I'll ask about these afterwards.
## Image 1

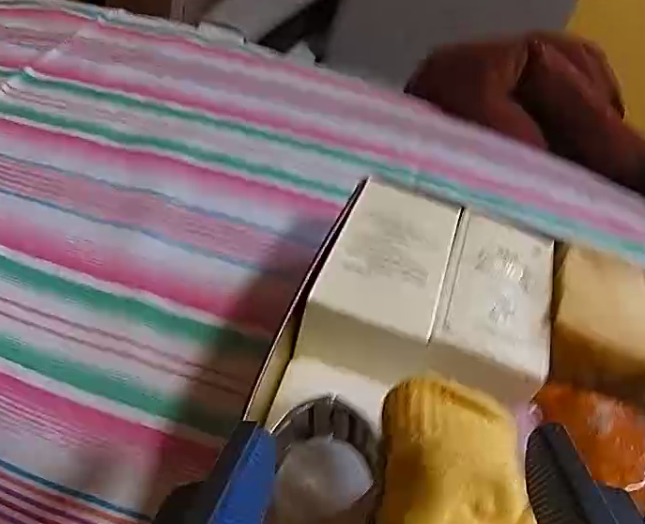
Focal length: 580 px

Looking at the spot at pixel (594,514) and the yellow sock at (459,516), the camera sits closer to the spot at pixel (594,514).
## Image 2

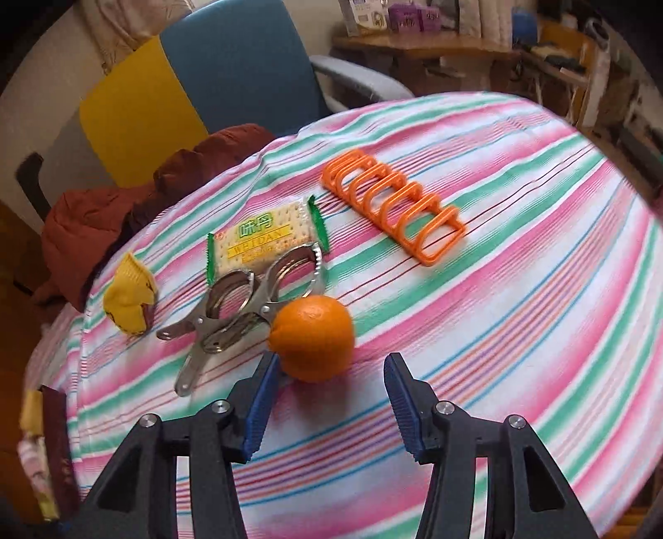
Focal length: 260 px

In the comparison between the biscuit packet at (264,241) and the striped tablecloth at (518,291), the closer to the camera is the striped tablecloth.
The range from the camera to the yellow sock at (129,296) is 18.6 cm.
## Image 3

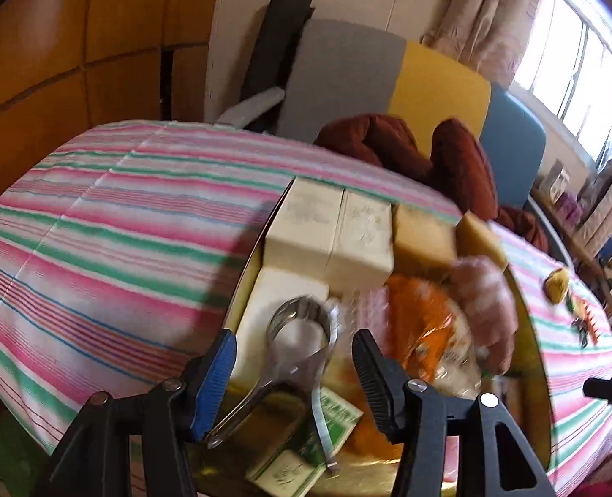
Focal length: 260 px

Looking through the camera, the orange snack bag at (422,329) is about 14.7 cm away.
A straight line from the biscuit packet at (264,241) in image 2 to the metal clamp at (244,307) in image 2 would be 5.6 cm long.
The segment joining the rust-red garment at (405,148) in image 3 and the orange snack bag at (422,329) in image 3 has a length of 38.9 cm.
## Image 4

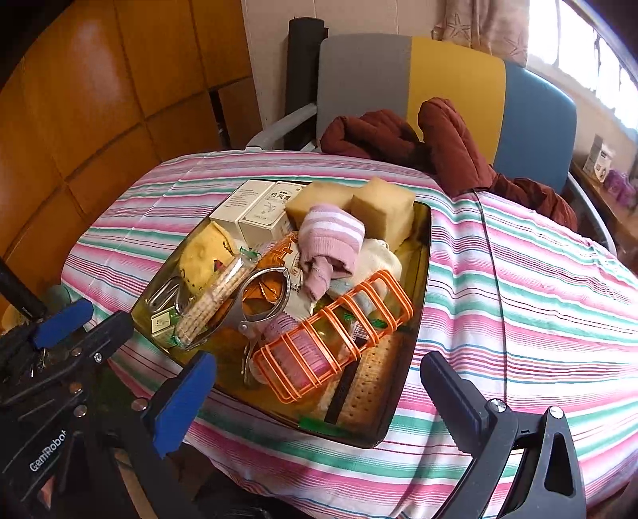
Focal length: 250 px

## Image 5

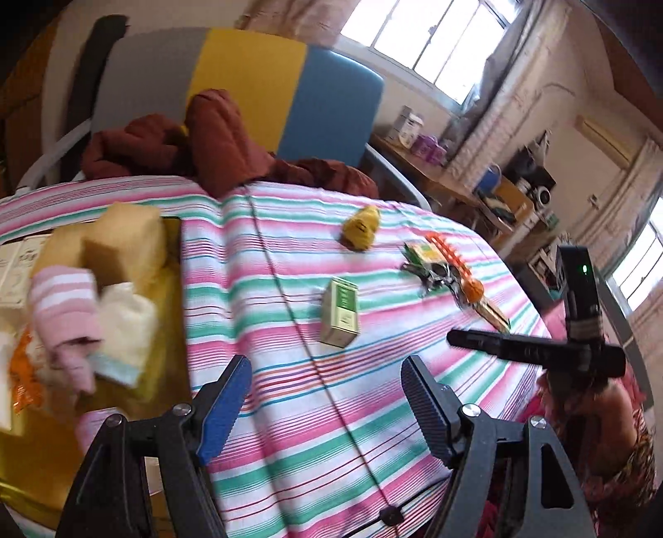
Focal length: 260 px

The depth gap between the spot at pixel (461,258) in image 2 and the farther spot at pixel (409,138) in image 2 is 6.9 cm.
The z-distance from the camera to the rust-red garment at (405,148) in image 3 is 43.4 cm.
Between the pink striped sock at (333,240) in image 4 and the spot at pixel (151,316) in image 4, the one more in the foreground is the pink striped sock at (333,240) in image 4.
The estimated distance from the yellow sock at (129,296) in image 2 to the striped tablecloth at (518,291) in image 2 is 32.3 cm.
